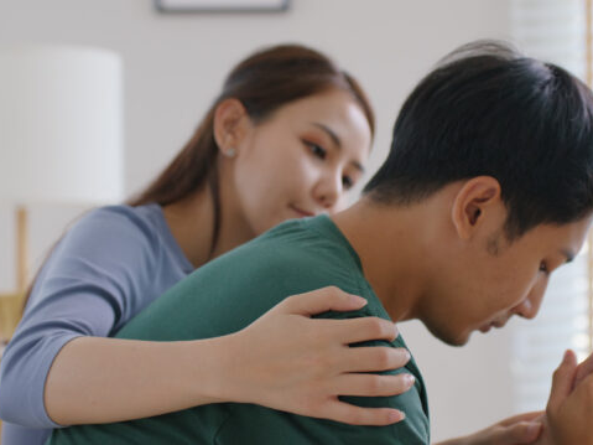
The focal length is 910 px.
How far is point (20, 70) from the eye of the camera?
7.61 ft

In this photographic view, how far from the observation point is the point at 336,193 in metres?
1.69

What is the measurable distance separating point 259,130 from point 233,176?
10 cm

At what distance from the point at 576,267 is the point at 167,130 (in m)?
1.34

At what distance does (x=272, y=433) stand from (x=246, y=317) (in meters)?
0.12

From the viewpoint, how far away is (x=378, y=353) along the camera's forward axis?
0.84m

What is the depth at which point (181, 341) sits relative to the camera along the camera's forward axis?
3.07 feet

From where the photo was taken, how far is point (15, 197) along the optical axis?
2331 millimetres

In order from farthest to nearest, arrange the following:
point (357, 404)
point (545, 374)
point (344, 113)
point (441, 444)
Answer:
point (545, 374) > point (344, 113) > point (441, 444) > point (357, 404)

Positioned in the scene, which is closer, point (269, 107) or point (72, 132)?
point (269, 107)

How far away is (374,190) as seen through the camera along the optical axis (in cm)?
108

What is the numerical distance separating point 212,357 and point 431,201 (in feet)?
1.06

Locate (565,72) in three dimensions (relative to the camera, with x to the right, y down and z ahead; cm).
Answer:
(32, -18, 108)

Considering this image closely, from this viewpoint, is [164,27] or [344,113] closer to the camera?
[344,113]

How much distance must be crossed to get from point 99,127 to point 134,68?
23.0 inches

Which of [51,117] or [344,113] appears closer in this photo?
[344,113]

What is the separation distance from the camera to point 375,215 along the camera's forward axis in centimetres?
104

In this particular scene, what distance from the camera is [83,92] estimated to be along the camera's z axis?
92.9 inches

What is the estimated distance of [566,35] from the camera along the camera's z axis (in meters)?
2.82

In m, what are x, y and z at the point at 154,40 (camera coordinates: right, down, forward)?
(-0.45, -0.58, 2.93)

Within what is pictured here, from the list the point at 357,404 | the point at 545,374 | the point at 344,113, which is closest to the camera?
the point at 357,404

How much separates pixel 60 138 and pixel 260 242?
1.50 metres

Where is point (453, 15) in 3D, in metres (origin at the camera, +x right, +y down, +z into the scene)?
(0.50, -0.65, 2.87)
